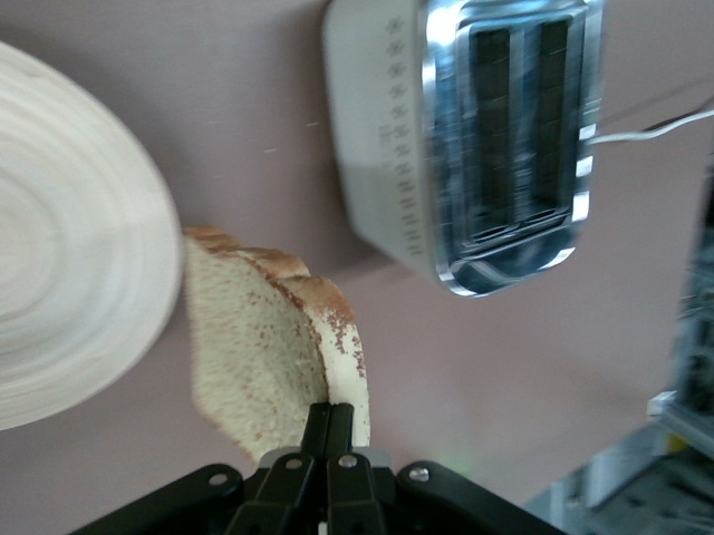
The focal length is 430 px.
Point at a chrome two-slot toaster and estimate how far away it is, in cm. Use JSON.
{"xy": [464, 103], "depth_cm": 27.7}
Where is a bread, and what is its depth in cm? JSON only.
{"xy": [276, 348], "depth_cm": 18.1}
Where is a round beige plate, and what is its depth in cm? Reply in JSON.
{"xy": [90, 236], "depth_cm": 33.5}
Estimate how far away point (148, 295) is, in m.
0.371
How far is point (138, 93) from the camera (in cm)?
35.1
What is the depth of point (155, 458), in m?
0.469
